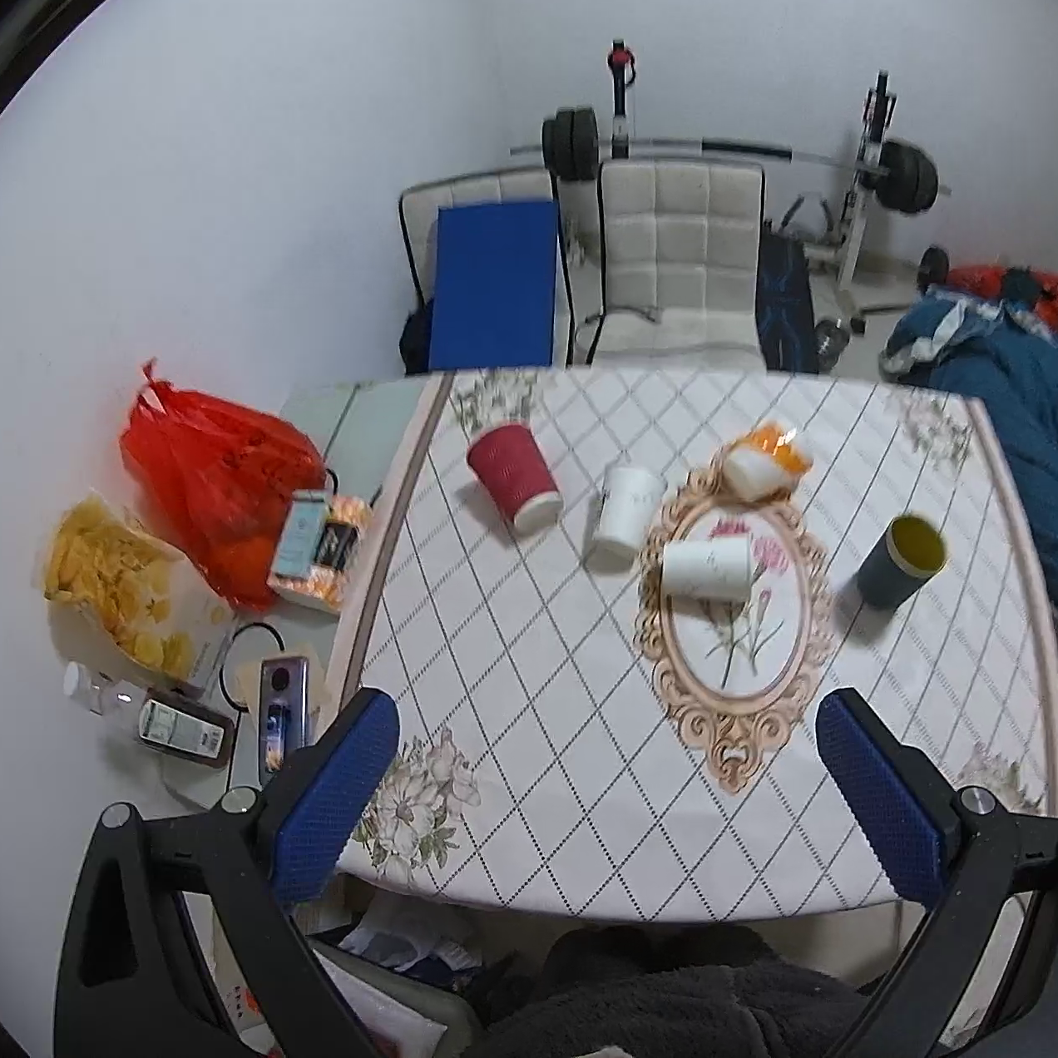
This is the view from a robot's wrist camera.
**What would a ruler say the white cup seen at <631, 500> is, lengthwise? Give it in metres. Reply in plain English.**
The longest measurement of the white cup seen at <631, 500> is around 0.095 meters.

**Would a 0.03 meters slot accommodate the white cup seen at <631, 500> widthwise? Yes or no?**
No.

**What's the depth of the white cup seen at <631, 500> in this frame? Give it in metres. Reply in plain English.**
Seen from the camera, the white cup seen at <631, 500> lies at a depth of 0.534 meters.

